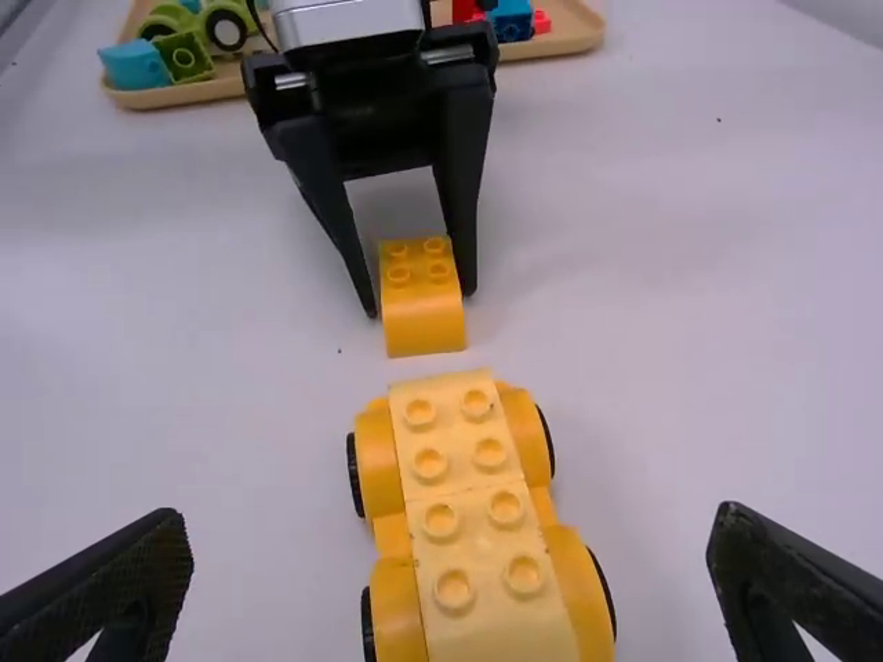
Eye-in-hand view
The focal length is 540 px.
Q: Where is the block at (421,297) left-right relative to the gripper fingers, and how far in cm? A rough figure will do.
A: Left 1 cm
Q: Does the TCP fall short of the block at (421,297) after 30 cm along its heading?
A: No
